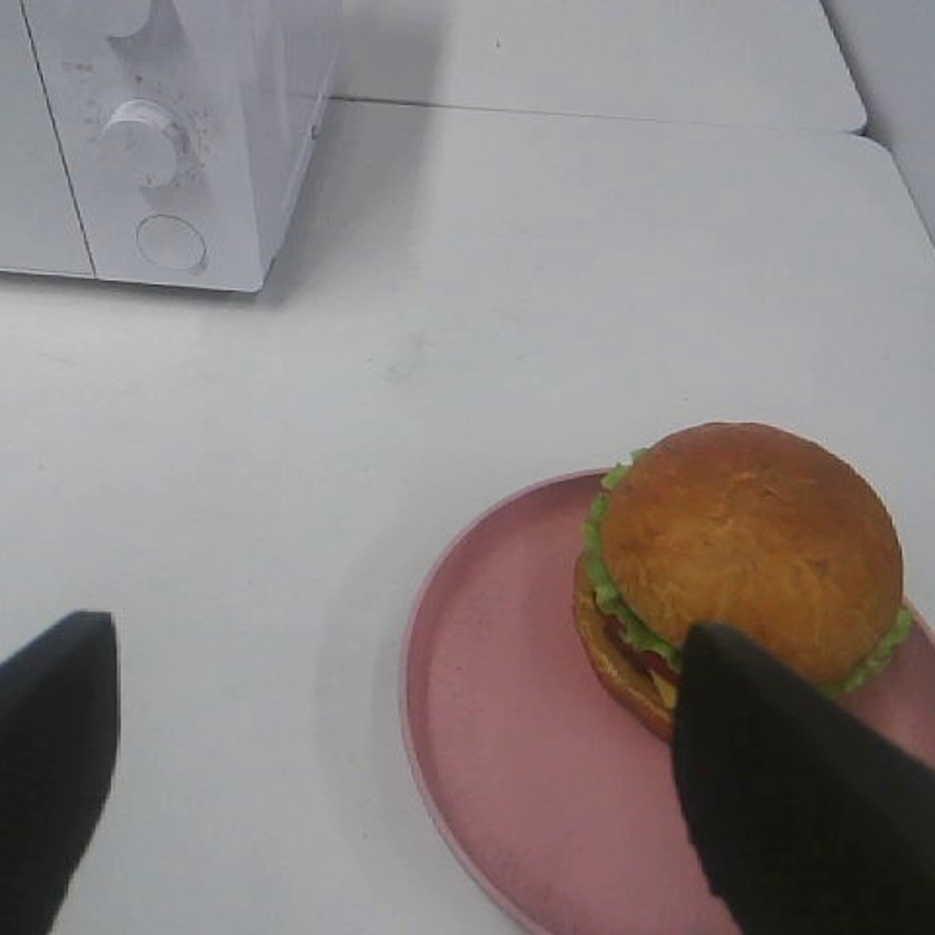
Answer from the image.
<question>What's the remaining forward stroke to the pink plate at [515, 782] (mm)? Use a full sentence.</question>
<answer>For the fingertips to be even with the pink plate at [515, 782], the arm must advance 187 millimetres.</answer>
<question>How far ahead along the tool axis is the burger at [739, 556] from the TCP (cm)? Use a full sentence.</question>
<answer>The along-axis distance from the fingertips to the burger at [739, 556] works out to 17.8 centimetres.</answer>
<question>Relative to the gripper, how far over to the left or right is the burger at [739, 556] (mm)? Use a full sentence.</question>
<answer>With respect to the gripper tips, the lateral displacement of the burger at [739, 556] is 111 millimetres to the right.</answer>
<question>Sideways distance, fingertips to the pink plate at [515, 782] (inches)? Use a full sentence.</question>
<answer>The TCP must translate sideways to align with the pink plate at [515, 782], by 1.7 inches to the right.</answer>
